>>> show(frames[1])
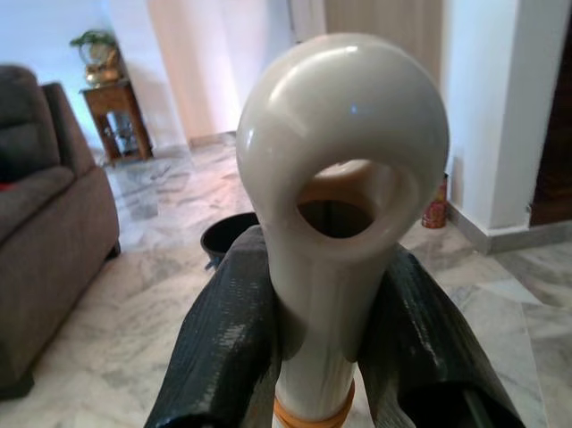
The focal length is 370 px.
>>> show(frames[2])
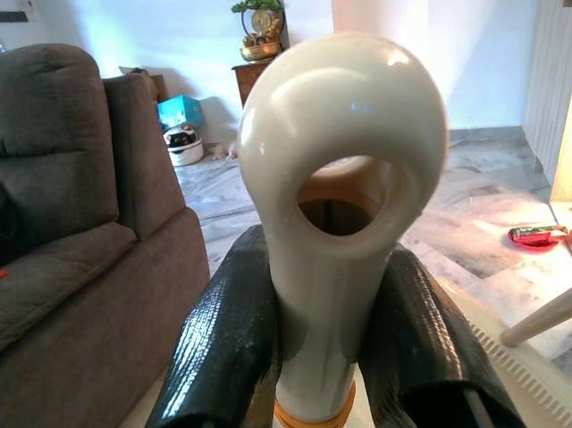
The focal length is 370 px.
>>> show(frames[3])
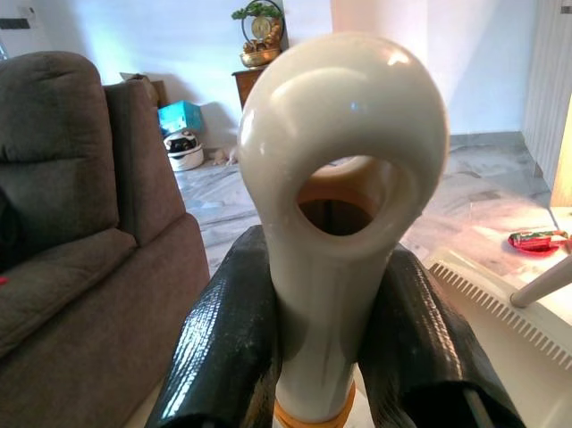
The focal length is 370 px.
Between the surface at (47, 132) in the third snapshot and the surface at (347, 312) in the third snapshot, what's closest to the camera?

surface at (347, 312) in the third snapshot

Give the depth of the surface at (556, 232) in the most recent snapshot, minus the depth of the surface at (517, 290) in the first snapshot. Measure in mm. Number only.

179

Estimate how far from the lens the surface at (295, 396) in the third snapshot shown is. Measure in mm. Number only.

89

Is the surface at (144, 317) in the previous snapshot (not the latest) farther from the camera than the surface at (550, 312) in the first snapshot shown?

no

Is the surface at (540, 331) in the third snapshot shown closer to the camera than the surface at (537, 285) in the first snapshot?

yes

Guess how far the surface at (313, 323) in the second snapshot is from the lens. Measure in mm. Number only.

67

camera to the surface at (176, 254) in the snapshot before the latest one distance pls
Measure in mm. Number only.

960

